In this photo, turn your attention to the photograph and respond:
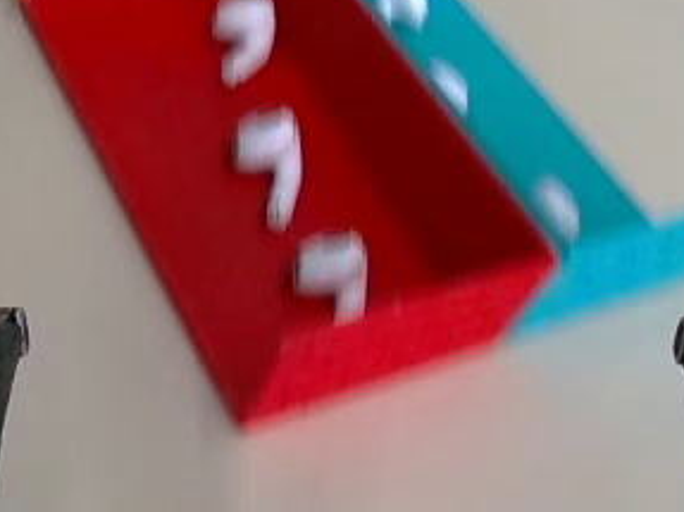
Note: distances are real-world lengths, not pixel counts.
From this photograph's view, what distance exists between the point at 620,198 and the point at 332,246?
0.103 metres

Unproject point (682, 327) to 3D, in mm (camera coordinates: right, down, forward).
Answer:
(38, 8, 107)

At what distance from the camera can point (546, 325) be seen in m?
0.242

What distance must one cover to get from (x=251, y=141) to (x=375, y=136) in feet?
0.125

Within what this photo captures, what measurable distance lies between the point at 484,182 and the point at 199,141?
3.03 inches

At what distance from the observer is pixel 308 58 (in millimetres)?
286

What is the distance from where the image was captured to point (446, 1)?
1.091 feet

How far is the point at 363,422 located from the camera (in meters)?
0.207

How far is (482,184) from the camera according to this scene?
0.236 metres

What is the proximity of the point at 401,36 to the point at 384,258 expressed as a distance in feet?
0.332

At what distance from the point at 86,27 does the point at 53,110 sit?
0.038 meters

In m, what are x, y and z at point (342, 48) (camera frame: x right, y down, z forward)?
(0.000, -0.059, 0.273)

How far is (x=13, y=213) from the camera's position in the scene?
0.219 metres

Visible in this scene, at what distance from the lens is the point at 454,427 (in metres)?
0.213

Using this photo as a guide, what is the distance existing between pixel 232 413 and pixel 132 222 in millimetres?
58

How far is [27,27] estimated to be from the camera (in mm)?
264

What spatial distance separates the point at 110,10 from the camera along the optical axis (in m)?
0.280

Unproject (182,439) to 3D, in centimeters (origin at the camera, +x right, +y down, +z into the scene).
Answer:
(-3.3, 3.8, 19.2)
